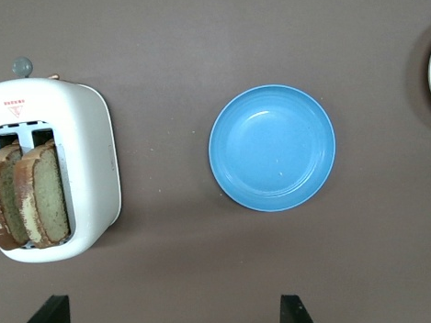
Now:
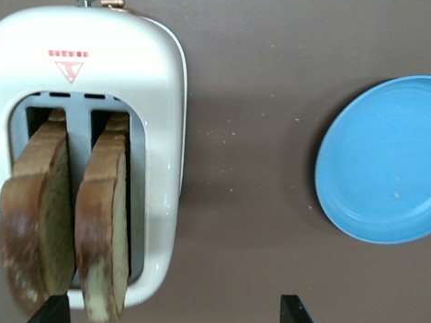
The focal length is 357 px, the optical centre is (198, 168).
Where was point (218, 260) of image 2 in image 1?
[163, 248]
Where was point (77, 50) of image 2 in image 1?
[18, 99]
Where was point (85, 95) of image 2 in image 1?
[27, 123]
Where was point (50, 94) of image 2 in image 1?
[8, 126]
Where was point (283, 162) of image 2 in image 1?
[192, 164]
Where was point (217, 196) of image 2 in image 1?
[151, 197]
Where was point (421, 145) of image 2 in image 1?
[286, 133]
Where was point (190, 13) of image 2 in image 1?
[107, 76]
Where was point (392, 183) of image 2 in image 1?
[275, 165]
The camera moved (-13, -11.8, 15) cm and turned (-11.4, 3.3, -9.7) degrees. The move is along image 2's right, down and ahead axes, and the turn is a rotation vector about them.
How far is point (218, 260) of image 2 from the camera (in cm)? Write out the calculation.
Same point in image 1: (163, 248)
Lens distortion: small
Corrected for the turn = (163, 248) rotated by (11.4, -3.3, 9.7) degrees = (136, 168)
Parallax in y = 168 - 260 = -92 px
Pixels from centre = 168 - 168 = 0 px
Depth = (focal length × move down - pixels from centre × move ahead) / parallax = (357 × (-11.8) - 0 × 15) / (-92) = (-4212.6 - 0) / (-92) = -4212.6 / (-92) = 45.8 cm
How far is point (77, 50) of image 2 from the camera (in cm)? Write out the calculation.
Same point in image 1: (18, 99)
Lens distortion: small
Corrected for the turn = (18, 99) rotated by (11.4, -3.3, 9.7) degrees = (-1, -17)
Parallax in x = -1 - 77 = -78 px
Pixels from centre = -1 - 198 = -199 px
Depth = (focal length × move right - pixels from centre × move ahead) / parallax = (357 × (-13) - (-199) × 15) / (-78) = (-4641 - (-2985)) / (-78) = -1656 / (-78) = 21.2 cm
